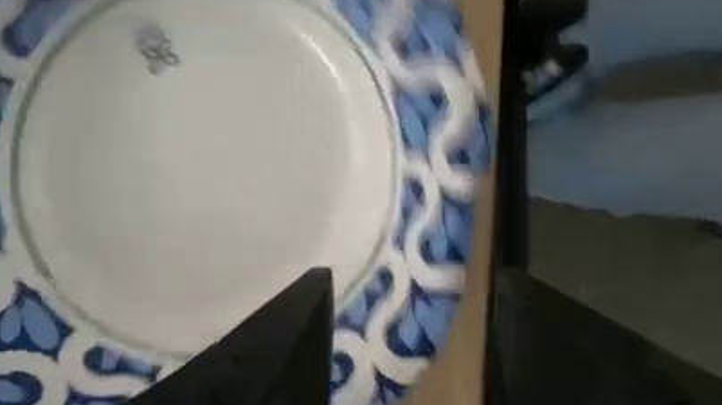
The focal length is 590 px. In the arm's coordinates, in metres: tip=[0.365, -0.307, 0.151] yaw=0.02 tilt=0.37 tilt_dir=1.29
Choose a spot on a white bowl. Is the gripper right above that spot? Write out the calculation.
White bowl: pixel (150, 157)
Going straight down, the gripper lands at: (362, 248)
Error right in the picture ≈ -0.074 m
Error up in the picture ≈ 0.032 m
Picture right, in the arm's axes = (cos(yaw), sin(yaw)) = (cos(0.02), sin(0.02)) = (1.000, 0.020)
Picture up, in the arm's axes = (-sin(yaw), cos(yaw)) = (-0.020, 1.000)
Move = error right × picture right + error up × picture up = -0.074 × (1.000, 0.020) + 0.032 × (-0.020, 1.000) = (-0.075, 0.031) m
New position = tip + move = (0.365, -0.307) + (-0.075, 0.031) = (0.290, -0.276) m
Length of the move = √((-0.075)² + 0.031²) = 0.081 m
Lined up (within 0.02 m)? 0.081 ≥ 0.02, so no
